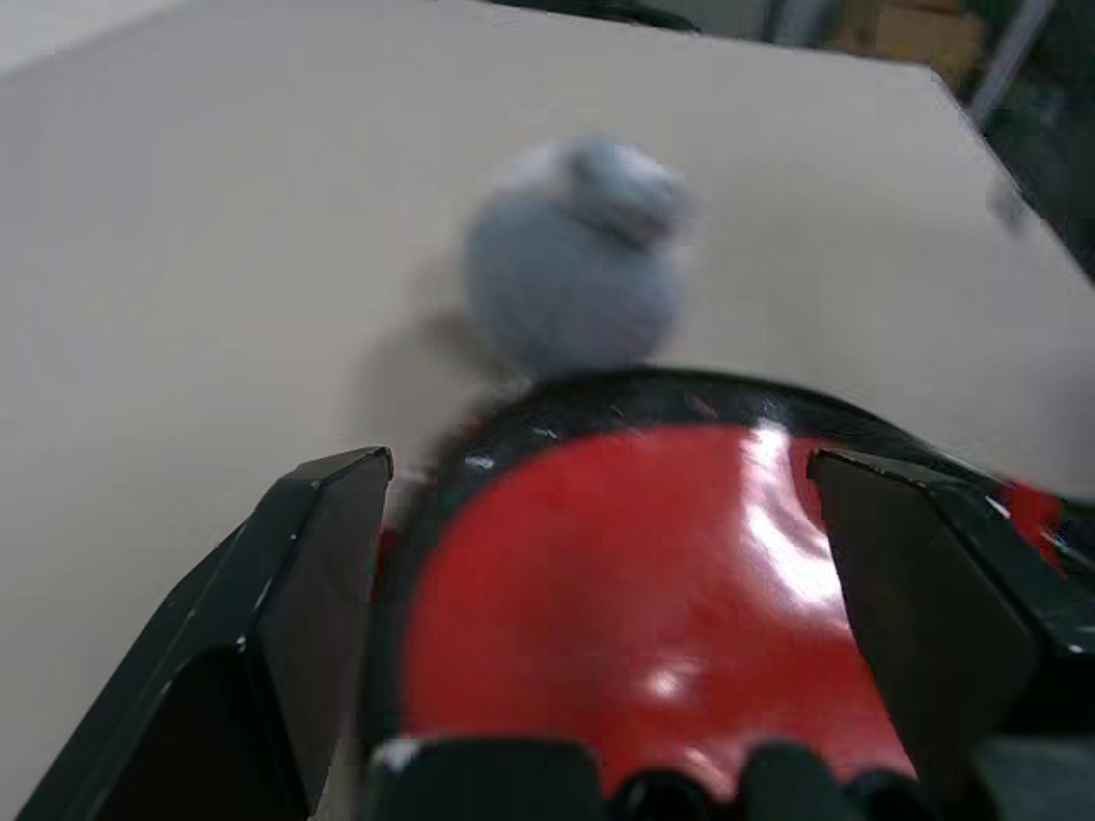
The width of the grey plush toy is 0.07 meters.
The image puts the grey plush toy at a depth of 0.20 meters.
